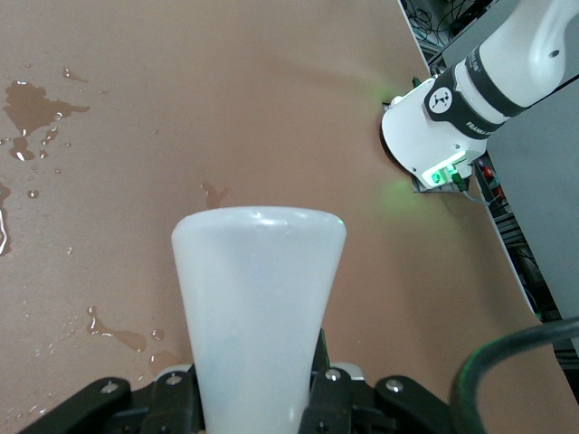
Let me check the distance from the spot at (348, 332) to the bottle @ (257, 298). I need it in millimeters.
Approximately 343 mm.

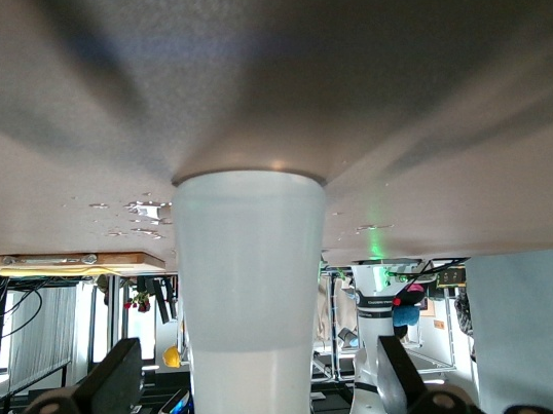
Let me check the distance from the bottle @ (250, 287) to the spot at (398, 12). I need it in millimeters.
Approximately 116 mm.

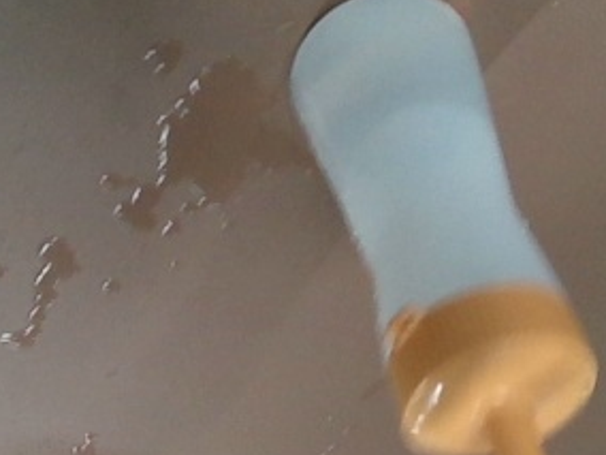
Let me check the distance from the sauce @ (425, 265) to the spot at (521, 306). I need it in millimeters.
Approximately 30 mm.

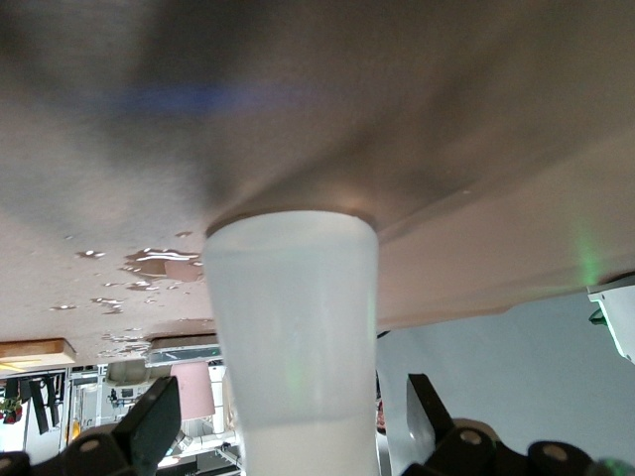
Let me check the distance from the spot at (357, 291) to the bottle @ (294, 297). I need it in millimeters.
Approximately 25 mm.

